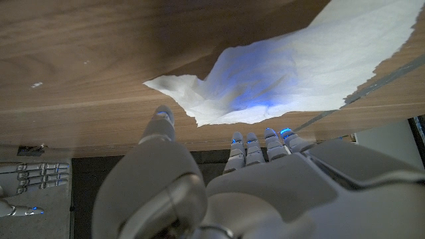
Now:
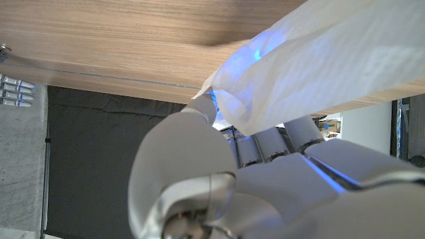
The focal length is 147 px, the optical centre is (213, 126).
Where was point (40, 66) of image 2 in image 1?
[69, 150]
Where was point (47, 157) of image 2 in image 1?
[71, 226]
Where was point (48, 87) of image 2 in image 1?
[72, 159]
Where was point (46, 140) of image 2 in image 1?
[71, 209]
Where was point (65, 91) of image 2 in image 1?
[87, 159]
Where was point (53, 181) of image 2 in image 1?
out of view
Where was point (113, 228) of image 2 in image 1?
out of view
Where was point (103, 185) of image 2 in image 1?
out of view
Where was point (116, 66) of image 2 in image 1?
[132, 142]
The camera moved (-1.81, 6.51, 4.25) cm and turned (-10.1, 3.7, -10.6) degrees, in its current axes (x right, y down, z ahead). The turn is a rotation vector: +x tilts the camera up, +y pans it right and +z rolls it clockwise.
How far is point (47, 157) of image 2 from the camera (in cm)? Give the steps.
Same point in image 1: (71, 226)
Lens distortion: small, but non-square pixels can throw off triangulation
Estimated depth ≈ 94.8 cm
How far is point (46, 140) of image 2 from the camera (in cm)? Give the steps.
Same point in image 1: (71, 209)
Lens distortion: small, but non-square pixels can throw off triangulation
Estimated depth ≈ 94.4 cm
